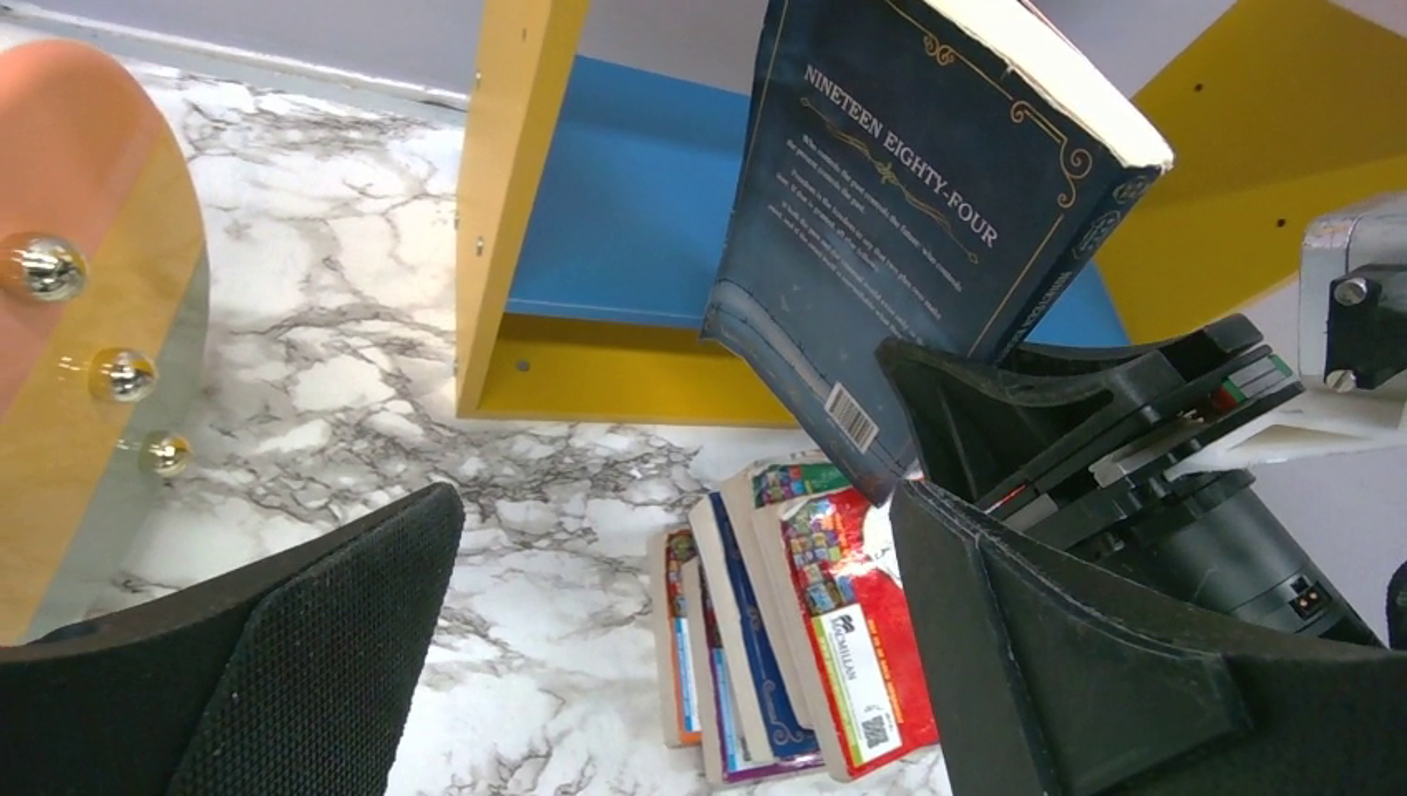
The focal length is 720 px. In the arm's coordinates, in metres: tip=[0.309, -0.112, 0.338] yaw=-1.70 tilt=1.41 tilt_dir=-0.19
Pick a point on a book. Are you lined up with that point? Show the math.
Book: at (954, 158)
Spot straight below the gripper: (480, 703)
Offset right in the image ~ 0.088 m
Offset up in the image ~ 0.125 m
Image right, in the arm's axes = (cos(yaw), sin(yaw)) = (cos(-1.70), sin(-1.70)) = (-0.129, -0.992)
Image up, in the arm's axes = (-sin(yaw), cos(yaw)) = (0.992, -0.129)
Move = offset right * image right + offset up * image up = 0.088 * (-0.129, -0.992) + 0.125 * (0.992, -0.129) = (0.113, -0.103) m
New position = tip + move = (0.309, -0.112) + (0.113, -0.103) = (0.422, -0.215) m
Length of the move = sqrt(0.113**2 + (-0.103)**2) = 0.153 m
Lined up (within 0.02 m)? 0.153 >= 0.02, so no
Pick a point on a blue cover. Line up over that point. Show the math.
Blue cover: at (793, 738)
Spot straight below the gripper: (480, 703)
Offset right in the image ~ 0.149 m
Offset up in the image ~ -0.022 m
Image right, in the arm's axes = (cos(yaw), sin(yaw)) = (cos(-1.70), sin(-1.70)) = (-0.129, -0.992)
Image up, in the arm's axes = (-sin(yaw), cos(yaw)) = (0.992, -0.129)
Move = offset right * image right + offset up * image up = 0.149 * (-0.129, -0.992) + (-0.022) * (0.992, -0.129) = (-0.041, -0.145) m
New position = tip + move = (0.309, -0.112) + (-0.041, -0.145) = (0.268, -0.257) m
Length of the move = sqrt((-0.041)**2 + (-0.145)**2) = 0.151 m
Lined up to begin with (within 0.02 m)? 0.151 >= 0.02, so no
